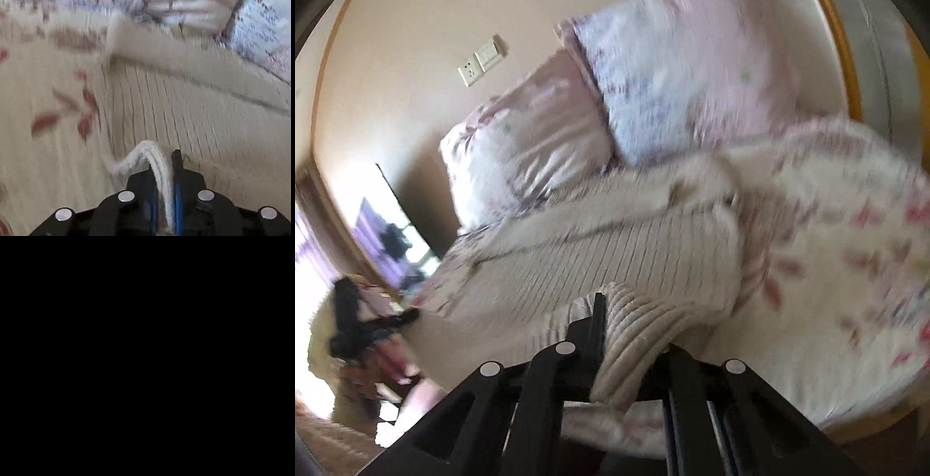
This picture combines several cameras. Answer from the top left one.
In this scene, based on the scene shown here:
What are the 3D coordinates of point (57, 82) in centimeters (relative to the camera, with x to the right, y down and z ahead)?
(-10.3, -4.0, 21.9)

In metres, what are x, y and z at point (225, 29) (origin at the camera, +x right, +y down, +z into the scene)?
(0.219, -0.245, 0.493)

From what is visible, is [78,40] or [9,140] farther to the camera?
[78,40]

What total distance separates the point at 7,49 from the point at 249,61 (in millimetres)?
618

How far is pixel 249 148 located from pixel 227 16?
0.369 meters

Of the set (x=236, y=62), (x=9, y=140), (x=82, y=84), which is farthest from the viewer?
(x=236, y=62)

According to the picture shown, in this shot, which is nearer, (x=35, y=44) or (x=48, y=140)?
(x=48, y=140)

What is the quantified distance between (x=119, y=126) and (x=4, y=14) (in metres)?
0.304

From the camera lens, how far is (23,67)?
21.2 cm

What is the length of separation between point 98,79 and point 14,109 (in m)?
0.112

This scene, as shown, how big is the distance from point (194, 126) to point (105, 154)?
4.68 inches

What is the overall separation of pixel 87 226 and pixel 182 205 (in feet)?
0.129

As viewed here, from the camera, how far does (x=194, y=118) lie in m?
0.257

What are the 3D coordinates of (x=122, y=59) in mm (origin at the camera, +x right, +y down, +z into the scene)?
(-33, -82, 279)

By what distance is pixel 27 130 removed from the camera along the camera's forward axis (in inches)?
6.61

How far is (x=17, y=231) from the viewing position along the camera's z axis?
0.111m

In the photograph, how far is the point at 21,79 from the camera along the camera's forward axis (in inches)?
7.88

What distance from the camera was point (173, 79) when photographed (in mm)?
299

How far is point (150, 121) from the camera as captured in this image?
226mm

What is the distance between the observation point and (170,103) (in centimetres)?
26.0

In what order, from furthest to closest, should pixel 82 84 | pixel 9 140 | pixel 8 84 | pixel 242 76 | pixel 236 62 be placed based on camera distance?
pixel 236 62 > pixel 242 76 > pixel 82 84 > pixel 8 84 > pixel 9 140

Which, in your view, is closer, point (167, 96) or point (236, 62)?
point (167, 96)

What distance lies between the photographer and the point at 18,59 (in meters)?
0.216
